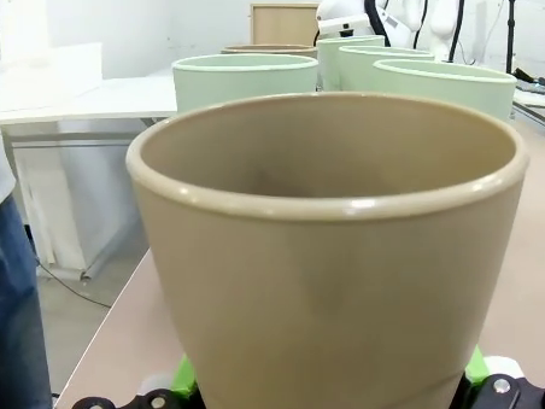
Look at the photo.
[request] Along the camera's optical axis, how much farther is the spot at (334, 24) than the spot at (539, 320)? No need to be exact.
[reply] Roughly 0.35 meters.
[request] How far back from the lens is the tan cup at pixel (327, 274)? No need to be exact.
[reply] Roughly 0.06 meters.
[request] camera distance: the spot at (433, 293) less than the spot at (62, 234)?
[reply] Yes.
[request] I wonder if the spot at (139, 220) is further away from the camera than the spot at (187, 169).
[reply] Yes.
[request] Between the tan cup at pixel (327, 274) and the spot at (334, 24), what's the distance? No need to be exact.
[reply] Roughly 0.62 meters.
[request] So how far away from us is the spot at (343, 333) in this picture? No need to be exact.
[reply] Roughly 0.06 meters.
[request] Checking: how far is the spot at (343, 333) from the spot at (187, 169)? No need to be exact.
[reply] Roughly 0.06 meters.
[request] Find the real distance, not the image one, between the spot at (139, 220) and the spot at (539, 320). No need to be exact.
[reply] Roughly 2.49 meters.
